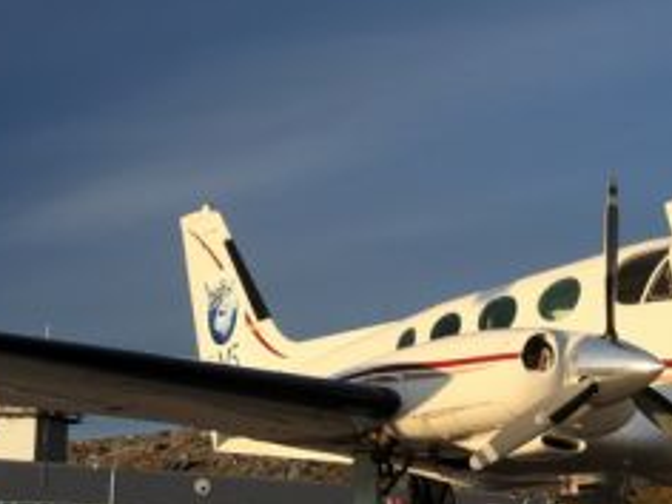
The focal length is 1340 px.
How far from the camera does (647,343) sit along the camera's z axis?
15353 mm

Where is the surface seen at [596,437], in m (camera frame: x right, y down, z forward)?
(2.57, 1.83, 13.03)

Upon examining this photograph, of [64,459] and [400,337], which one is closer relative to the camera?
[400,337]

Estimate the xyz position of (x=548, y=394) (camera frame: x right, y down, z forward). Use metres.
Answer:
(2.03, 1.36, 12.66)

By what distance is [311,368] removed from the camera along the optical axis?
21379 mm

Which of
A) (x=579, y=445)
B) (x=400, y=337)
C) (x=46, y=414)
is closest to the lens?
(x=579, y=445)

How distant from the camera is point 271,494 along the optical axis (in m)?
76.0

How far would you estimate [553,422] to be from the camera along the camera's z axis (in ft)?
41.8

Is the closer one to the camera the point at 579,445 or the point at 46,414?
the point at 579,445

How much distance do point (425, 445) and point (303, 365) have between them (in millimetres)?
7587

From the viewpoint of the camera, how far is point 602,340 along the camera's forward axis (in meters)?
12.7

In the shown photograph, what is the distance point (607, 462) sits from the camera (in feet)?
52.6

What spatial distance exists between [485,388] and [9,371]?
18.0 ft

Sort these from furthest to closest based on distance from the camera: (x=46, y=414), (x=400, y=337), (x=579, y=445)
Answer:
1. (x=46, y=414)
2. (x=400, y=337)
3. (x=579, y=445)

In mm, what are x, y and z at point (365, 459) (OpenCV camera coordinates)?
(353, 2411, 15475)

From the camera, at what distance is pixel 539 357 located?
12.9 m

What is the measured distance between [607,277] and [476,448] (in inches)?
92.2

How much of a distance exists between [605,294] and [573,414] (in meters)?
3.14

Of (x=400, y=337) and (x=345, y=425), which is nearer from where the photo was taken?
(x=345, y=425)

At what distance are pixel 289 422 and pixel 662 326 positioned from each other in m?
4.50

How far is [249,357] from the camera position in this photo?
23626 mm

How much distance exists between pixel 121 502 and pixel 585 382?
64.9m

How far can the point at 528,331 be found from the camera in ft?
43.0
